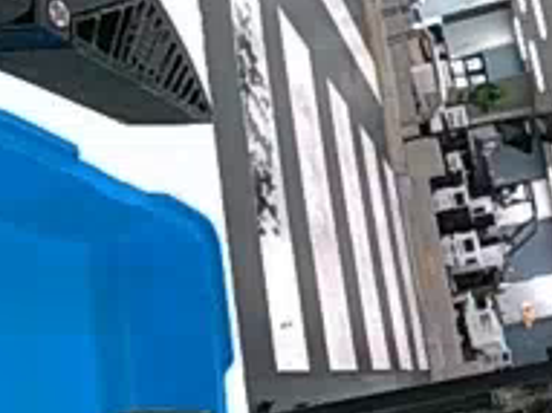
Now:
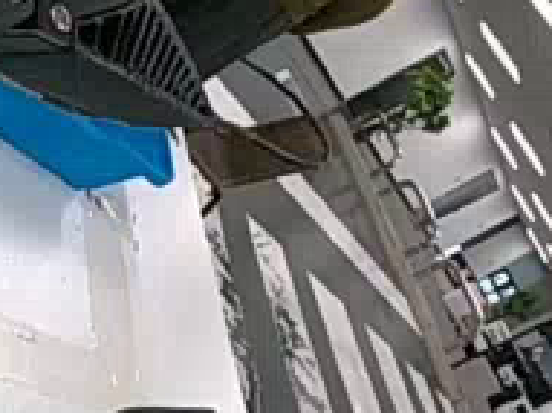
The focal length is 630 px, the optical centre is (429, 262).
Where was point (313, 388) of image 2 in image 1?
[264, 128]
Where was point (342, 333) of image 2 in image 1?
[302, 81]
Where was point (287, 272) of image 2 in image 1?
[256, 2]
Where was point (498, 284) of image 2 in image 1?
[470, 69]
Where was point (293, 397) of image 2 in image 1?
[244, 132]
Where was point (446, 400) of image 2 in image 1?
[390, 171]
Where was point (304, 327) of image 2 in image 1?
[265, 66]
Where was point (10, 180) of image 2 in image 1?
out of view
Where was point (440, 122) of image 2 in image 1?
out of view
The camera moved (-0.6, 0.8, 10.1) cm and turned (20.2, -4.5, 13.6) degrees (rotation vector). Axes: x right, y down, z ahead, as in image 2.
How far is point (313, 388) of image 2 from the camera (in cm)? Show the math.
Match in image 1: (264, 128)
Lens distortion: small
Without the rotation = (264, 128) rotated by (-20.2, 4.5, -13.6) degrees = (316, 387)
Parallax in x = 316 - 313 = 3 px, too small to triangulate
Depth by eye ~ 313.5 cm
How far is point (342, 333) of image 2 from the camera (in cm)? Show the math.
Match in image 1: (302, 81)
Lens distortion: small
Without the rotation = (302, 81) rotated by (-20.2, 4.5, -13.6) degrees = (344, 334)
Parallax in x = 344 - 342 = 2 px, too small to triangulate
Depth by eye ~ 412.6 cm
